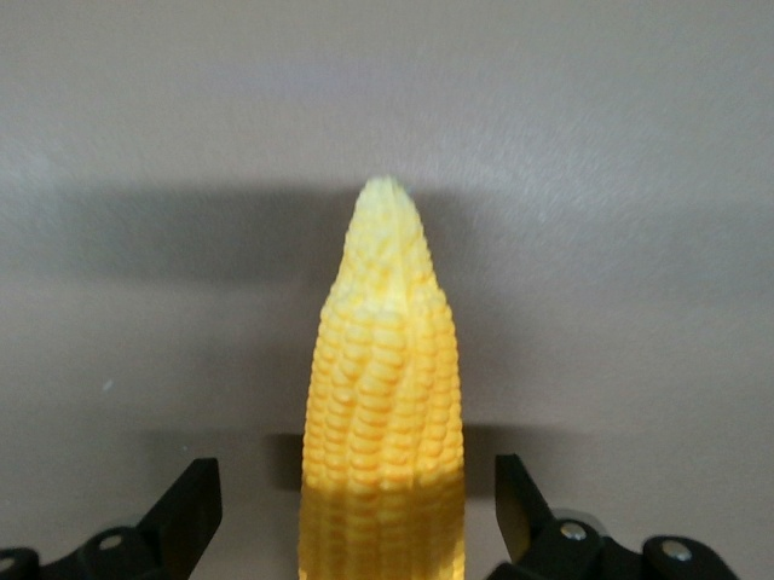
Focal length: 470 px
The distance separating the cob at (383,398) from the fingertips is 5.7cm.
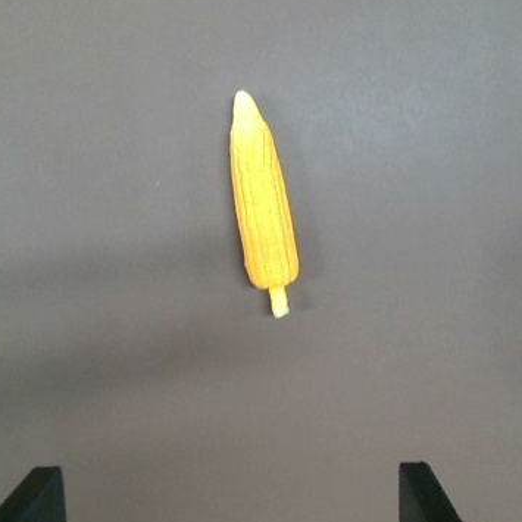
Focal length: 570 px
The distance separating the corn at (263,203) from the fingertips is 37.3cm.
